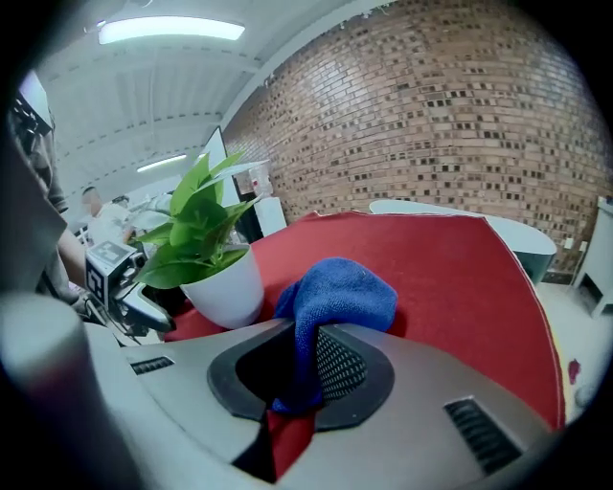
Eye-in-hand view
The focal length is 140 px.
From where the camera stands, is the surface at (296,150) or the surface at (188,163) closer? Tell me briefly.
The surface at (296,150) is nearer.
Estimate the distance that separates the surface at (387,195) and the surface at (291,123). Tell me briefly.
About 4.9 ft.
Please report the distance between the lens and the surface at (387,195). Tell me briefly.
Maybe 4.1 ft.
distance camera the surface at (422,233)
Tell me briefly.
It's about 0.8 ft away.
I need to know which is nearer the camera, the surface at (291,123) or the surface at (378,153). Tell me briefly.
The surface at (378,153), by the look of it.
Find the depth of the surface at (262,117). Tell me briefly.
Roughly 5.9 ft from the viewpoint.
